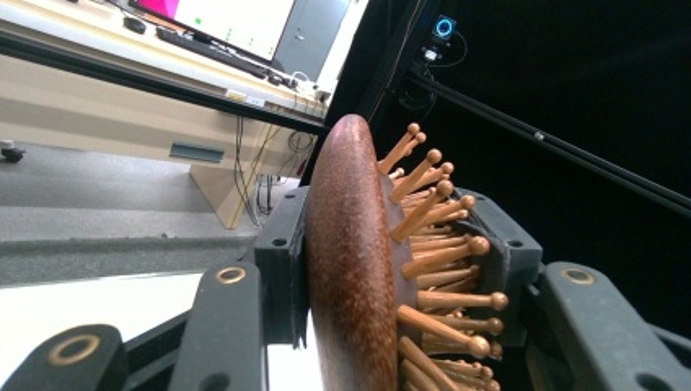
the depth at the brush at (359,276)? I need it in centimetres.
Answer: 6.9
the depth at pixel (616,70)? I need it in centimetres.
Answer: 98.8
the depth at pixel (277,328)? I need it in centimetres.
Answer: 8.1
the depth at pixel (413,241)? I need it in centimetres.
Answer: 9.9
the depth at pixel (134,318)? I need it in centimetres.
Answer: 40.2
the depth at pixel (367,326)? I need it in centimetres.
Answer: 6.6
